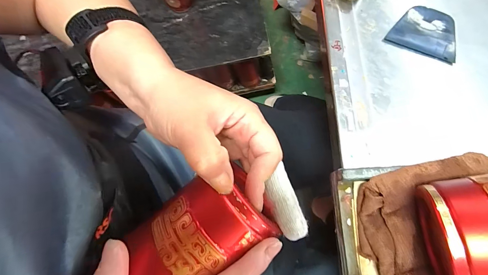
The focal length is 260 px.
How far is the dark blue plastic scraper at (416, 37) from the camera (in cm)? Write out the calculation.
Edge pixels: (384, 37), (455, 61)
Physical size ≈ 9.0 cm
Size in pixels = sqrt((455 - 384)^2 + (61 - 37)^2) = 75 px
Depth = focal length * physical size / size in pixels = 260 * 9.0 / 75 = 31.2 cm
